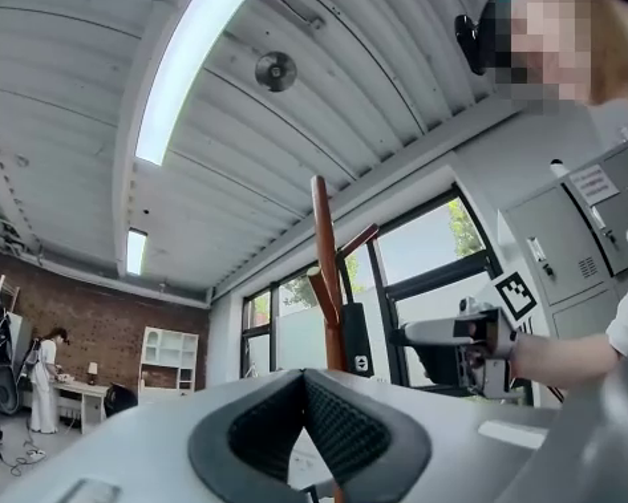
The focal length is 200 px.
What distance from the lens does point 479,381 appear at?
17.3 cm

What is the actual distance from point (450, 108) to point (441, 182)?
25.52 inches

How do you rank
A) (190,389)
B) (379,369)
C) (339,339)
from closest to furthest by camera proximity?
(339,339) < (379,369) < (190,389)

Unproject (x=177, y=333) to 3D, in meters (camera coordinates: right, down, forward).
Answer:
(-2.700, 1.581, 3.244)

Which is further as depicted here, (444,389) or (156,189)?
(156,189)

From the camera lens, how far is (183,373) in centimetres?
306.0

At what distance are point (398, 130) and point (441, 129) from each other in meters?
0.367

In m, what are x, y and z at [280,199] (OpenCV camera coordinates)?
(-0.354, -0.562, 2.123)

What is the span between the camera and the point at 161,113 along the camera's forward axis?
851mm

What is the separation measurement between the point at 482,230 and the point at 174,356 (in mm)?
4844

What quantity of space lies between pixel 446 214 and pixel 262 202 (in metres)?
1.851

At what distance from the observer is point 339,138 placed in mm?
1582

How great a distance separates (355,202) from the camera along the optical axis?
1.940m

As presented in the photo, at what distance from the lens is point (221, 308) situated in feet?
12.293

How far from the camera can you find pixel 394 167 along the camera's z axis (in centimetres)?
167.7

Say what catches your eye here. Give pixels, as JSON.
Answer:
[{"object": "rack pole", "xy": [323, 268]}]

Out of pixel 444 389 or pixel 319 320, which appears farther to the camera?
pixel 319 320

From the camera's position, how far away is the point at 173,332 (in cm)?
319.0
